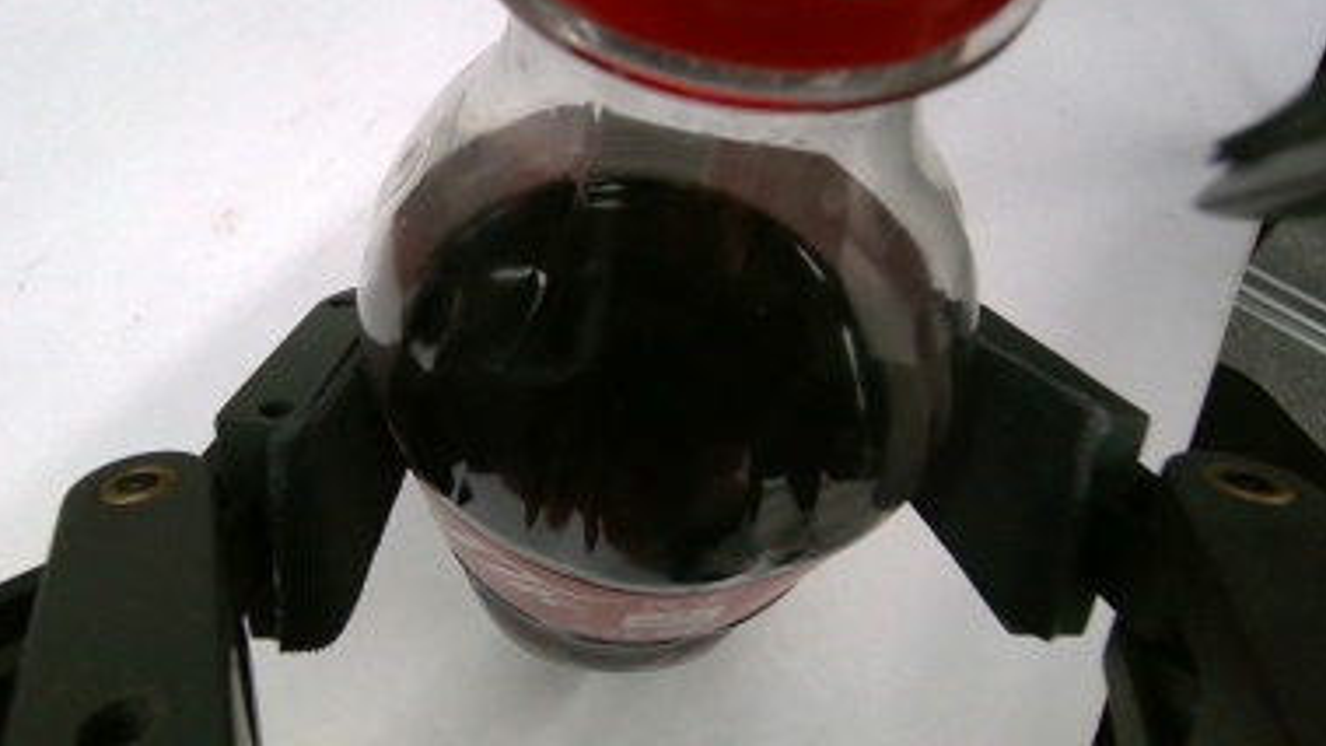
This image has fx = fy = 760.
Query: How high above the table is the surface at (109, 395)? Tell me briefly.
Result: The surface at (109, 395) is 0.0 cm above the table.
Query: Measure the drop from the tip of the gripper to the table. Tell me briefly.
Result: The fingertips are 10.4 cm off the table.
